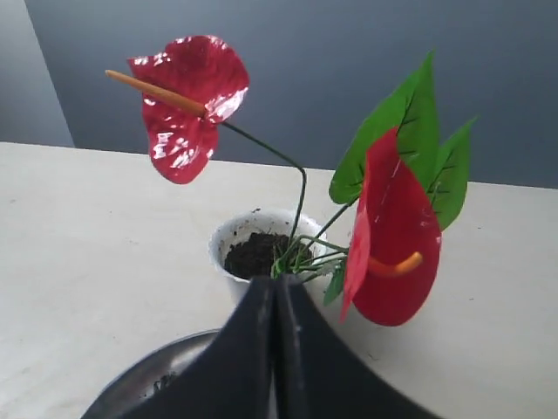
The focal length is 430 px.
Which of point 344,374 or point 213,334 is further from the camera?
point 213,334

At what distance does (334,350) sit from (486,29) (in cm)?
89.3

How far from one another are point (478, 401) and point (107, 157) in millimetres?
664

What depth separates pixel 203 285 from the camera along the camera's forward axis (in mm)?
486

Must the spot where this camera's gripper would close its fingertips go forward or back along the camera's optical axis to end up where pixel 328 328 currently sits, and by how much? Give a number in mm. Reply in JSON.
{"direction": "back", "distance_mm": 32}

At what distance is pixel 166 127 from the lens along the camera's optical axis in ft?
0.956

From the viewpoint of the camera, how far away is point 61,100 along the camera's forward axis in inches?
45.01

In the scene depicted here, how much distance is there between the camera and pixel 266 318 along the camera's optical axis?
9.2 cm

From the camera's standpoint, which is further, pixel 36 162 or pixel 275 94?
pixel 275 94

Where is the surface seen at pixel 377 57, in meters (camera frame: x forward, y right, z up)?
(0.891, 0.207, 0.277)

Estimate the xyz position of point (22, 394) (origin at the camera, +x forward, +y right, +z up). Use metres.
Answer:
(0.382, -0.225, -0.179)

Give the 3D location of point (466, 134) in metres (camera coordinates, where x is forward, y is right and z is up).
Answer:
(0.325, 0.142, 0.043)

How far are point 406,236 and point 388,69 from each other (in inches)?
29.60

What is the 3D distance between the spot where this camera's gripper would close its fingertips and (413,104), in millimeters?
167

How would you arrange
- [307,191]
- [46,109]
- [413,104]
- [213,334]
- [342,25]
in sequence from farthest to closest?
1. [46,109]
2. [342,25]
3. [307,191]
4. [213,334]
5. [413,104]

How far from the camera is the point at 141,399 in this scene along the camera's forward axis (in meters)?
0.363

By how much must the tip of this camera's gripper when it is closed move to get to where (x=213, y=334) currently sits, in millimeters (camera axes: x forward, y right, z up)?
(287, -60, -103)

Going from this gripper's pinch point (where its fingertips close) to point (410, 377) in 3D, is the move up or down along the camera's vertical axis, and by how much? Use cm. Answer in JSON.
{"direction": "down", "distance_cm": 13.1}

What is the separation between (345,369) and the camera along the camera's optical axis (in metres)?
0.073

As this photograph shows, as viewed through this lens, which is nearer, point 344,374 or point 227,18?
point 344,374

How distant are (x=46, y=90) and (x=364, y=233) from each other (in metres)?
1.176

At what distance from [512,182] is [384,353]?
69.5 cm

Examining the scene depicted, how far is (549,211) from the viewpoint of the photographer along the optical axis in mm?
588

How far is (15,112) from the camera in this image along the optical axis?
3.979 ft

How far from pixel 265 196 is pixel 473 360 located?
1.136 feet

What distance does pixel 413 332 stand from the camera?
421mm

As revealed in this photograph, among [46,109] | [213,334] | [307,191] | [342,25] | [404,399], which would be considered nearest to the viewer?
[404,399]
